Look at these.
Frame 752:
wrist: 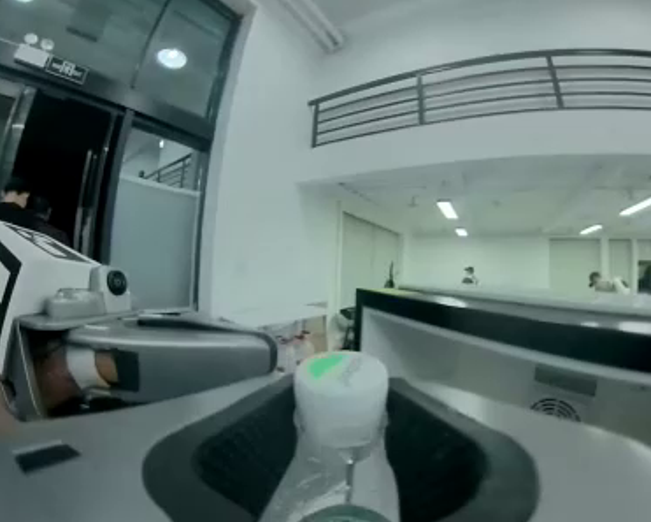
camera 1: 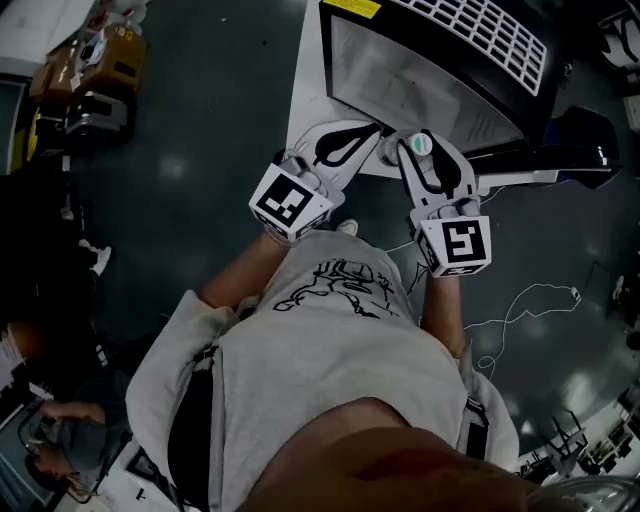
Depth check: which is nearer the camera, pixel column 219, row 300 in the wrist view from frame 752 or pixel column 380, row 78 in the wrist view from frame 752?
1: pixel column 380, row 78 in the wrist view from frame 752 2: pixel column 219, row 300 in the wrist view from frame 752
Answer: 2
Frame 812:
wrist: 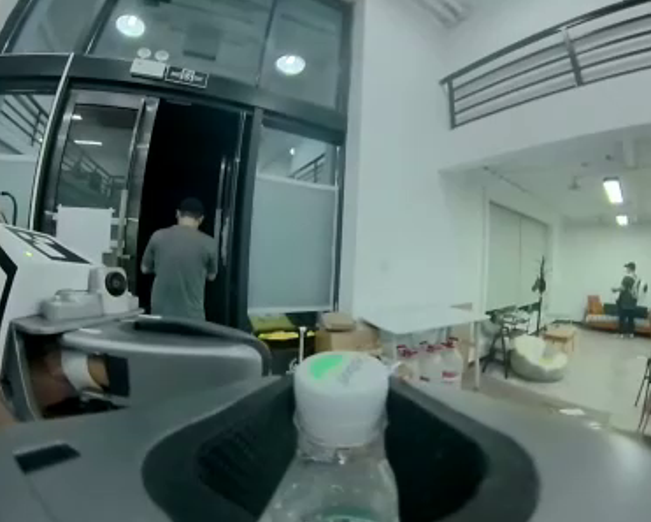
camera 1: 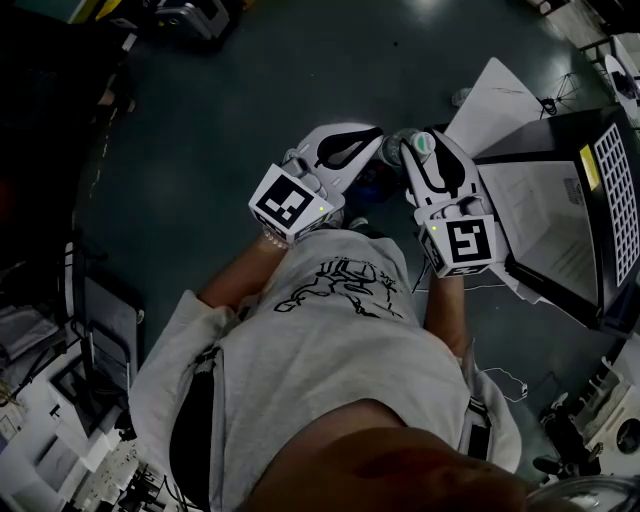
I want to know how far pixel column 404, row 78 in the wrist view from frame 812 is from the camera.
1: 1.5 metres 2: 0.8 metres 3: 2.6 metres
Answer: 3
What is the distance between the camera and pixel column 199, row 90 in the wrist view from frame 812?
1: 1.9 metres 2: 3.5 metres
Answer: 1
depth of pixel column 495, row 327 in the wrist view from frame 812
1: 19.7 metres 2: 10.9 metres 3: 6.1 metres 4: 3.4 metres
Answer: 4
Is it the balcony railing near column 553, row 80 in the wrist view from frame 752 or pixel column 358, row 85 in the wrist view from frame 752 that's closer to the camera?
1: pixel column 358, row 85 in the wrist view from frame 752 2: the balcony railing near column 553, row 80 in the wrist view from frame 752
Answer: 2
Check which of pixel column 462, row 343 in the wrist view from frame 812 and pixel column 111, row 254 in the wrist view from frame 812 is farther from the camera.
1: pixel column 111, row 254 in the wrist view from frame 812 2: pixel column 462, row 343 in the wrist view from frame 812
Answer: 2
